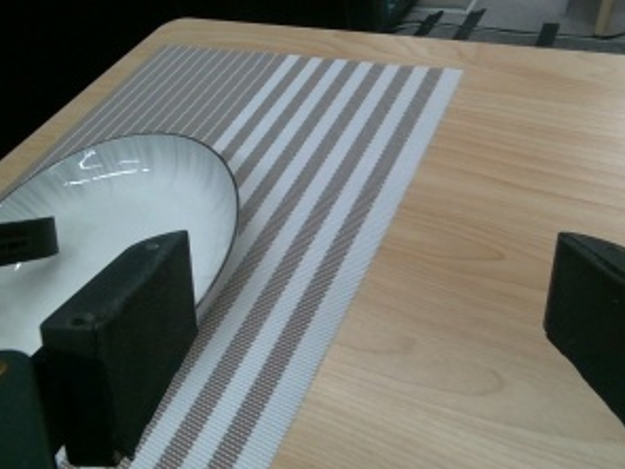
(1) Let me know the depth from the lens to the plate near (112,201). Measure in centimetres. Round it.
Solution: 31 centimetres
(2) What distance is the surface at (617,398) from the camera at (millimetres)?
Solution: 74 millimetres
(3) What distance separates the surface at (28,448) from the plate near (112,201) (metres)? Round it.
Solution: 0.29 metres
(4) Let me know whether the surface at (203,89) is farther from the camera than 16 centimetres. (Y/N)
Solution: Y
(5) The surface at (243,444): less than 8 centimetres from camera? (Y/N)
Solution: N
